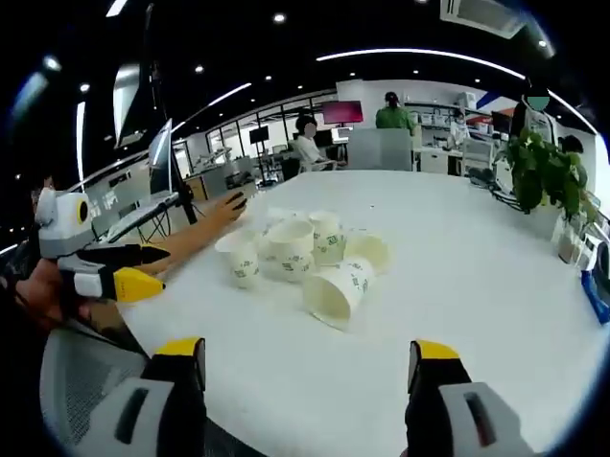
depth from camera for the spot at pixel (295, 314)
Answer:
26.0 cm from the camera.
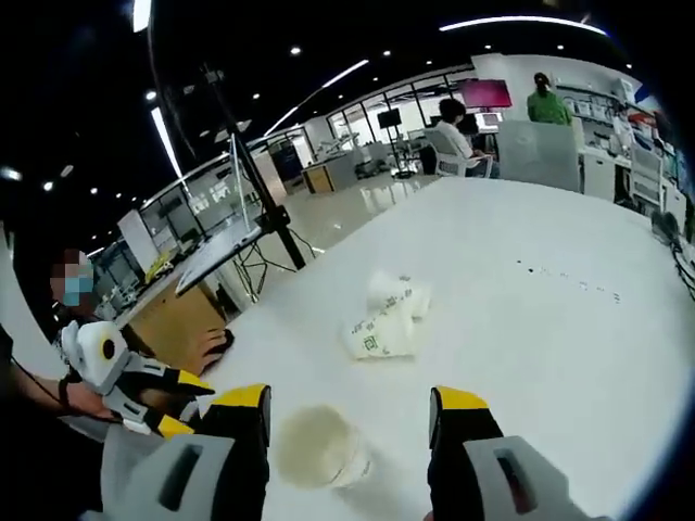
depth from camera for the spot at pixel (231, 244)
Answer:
51.5 cm from the camera.
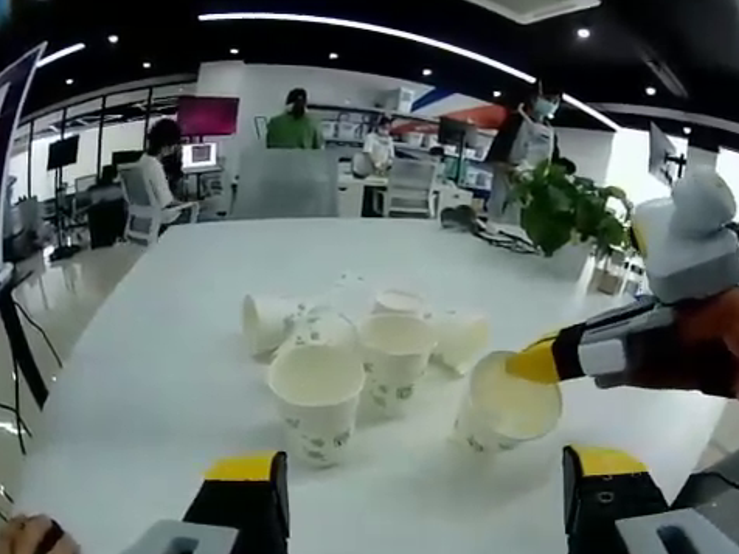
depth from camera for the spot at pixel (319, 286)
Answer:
59.9 cm from the camera.
